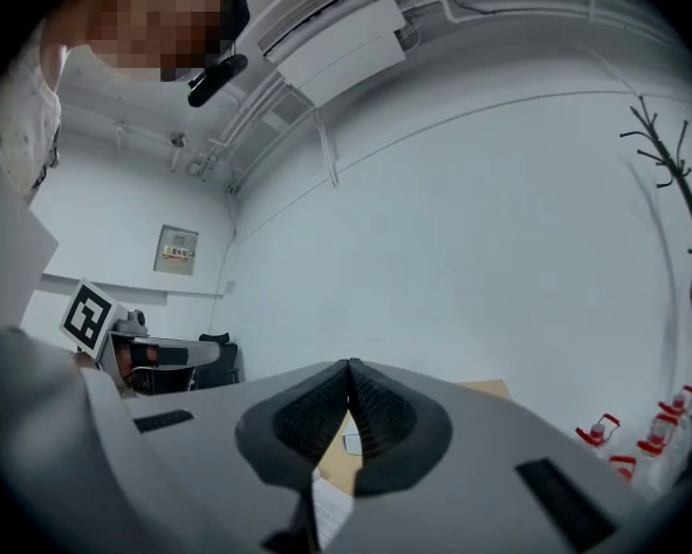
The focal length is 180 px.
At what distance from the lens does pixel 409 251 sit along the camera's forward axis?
828mm

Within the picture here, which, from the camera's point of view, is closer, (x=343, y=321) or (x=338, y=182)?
(x=343, y=321)

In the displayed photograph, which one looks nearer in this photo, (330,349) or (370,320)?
(370,320)

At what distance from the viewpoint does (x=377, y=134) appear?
1.037 m

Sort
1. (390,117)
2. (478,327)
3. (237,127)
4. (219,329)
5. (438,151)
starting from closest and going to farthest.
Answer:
(478,327) < (438,151) < (390,117) < (237,127) < (219,329)

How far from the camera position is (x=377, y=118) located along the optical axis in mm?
1053

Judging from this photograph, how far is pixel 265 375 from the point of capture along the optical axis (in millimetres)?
1401

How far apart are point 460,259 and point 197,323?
245.5 cm

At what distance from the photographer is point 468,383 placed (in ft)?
1.927

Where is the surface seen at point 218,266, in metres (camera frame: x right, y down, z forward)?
(-1.584, -0.122, 1.934)

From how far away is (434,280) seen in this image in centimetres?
74.5

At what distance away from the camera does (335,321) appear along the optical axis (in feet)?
3.394

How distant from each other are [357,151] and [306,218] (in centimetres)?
62.6

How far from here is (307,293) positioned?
1194 millimetres

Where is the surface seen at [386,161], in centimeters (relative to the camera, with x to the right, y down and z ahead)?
(25.1, -71.8, 95.7)

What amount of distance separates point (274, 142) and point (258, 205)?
2.412 ft

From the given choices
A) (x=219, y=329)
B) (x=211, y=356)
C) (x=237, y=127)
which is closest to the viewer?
(x=211, y=356)

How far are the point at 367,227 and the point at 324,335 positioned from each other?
0.697 m

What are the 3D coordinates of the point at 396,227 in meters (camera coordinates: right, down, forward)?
(0.262, -0.257, 0.881)

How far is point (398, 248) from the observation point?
0.862 meters

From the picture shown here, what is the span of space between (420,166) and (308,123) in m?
1.422

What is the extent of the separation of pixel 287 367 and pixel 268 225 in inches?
50.87

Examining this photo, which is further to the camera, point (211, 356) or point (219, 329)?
point (219, 329)
